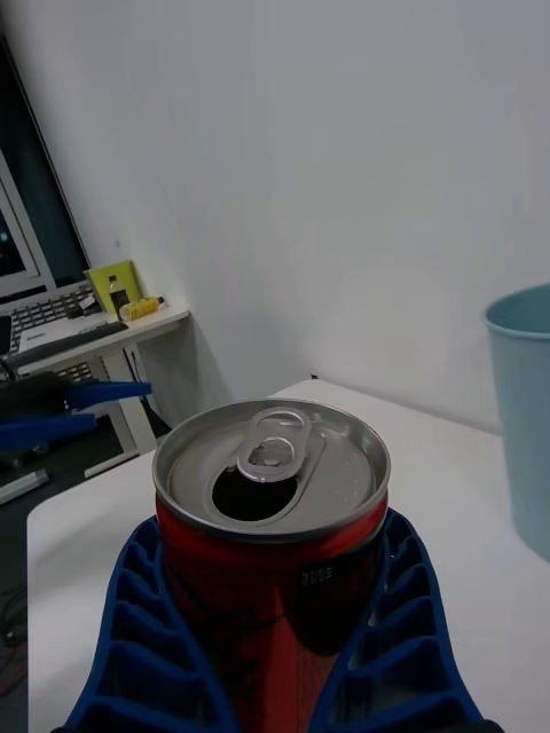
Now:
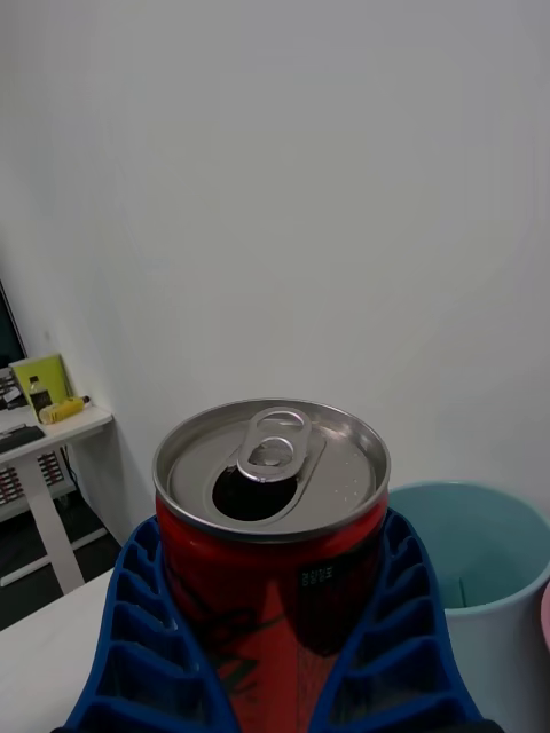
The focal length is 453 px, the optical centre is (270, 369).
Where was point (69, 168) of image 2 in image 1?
[150, 42]
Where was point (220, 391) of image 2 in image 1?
[318, 252]
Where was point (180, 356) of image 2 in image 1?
[273, 226]
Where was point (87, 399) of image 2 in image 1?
[162, 299]
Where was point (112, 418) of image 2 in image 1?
[189, 313]
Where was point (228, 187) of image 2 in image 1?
[348, 9]
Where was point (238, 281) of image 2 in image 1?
[351, 121]
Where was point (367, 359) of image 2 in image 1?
[501, 171]
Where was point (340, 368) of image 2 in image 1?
[467, 190]
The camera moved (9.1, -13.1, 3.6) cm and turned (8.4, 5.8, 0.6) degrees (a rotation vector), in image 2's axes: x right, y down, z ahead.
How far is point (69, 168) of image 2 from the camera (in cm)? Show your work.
Match in image 1: (150, 42)
Lens distortion: too large to triangulate
Estimated depth ~ 113.6 cm
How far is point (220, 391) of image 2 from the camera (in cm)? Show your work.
Match in image 1: (318, 252)
Lens distortion: small
With the camera's turn undone = (318, 252) rotated by (-8.4, -5.8, -0.6) degrees = (270, 321)
Disparity in y = 321 - 391 = -70 px
Pixels from centre = 321 - 369 = -48 px
Depth = (focal length * move down - pixels from centre * move ahead) / disparity = (453 * (-13.1) - (-48) * 3.6) / (-70) = (-5934.3 - (-172.8)) / (-70) = -5761.5 / (-70) = 82.3 cm
